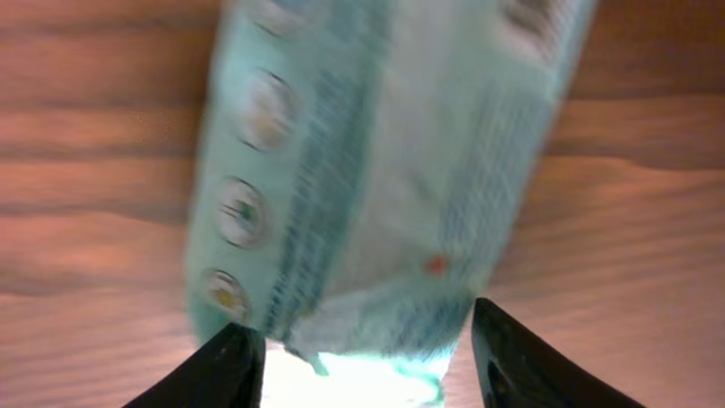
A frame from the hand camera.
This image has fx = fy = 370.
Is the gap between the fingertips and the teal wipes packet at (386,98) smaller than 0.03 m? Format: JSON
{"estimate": false}

